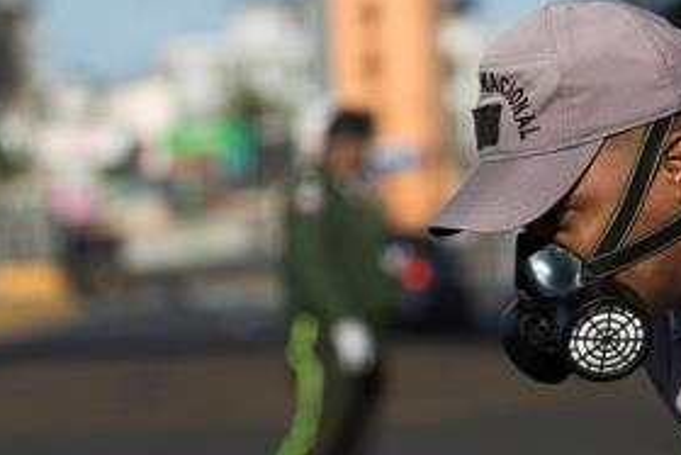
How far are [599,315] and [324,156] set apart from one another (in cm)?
785

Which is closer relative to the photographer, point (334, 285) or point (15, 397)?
point (334, 285)

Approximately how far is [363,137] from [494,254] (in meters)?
45.2

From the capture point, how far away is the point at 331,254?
1076 centimetres

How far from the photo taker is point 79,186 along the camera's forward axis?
232ft

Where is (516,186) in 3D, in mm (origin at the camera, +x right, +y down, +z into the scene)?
(184, -43, 2911)

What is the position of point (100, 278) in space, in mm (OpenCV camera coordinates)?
(-5172, 1105, 60532)

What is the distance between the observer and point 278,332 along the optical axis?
35.5m

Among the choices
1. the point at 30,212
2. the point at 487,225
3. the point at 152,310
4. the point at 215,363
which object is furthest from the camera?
the point at 30,212

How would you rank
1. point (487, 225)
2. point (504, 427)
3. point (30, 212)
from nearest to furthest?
point (487, 225) < point (504, 427) < point (30, 212)

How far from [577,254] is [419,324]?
3034 cm

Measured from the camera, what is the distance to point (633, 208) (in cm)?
292

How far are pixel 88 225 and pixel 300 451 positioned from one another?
2057 inches

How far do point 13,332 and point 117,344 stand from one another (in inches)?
434

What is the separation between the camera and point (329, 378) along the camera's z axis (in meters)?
10.8

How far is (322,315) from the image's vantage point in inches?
422

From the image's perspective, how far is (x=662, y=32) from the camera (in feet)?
9.69

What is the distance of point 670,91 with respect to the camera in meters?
2.91

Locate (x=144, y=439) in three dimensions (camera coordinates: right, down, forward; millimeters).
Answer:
(-1275, 1379, 18230)

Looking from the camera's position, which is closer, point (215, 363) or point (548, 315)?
point (548, 315)

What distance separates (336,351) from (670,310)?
7775 mm

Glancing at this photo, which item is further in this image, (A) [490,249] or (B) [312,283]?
(A) [490,249]

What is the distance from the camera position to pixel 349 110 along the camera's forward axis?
10734 millimetres
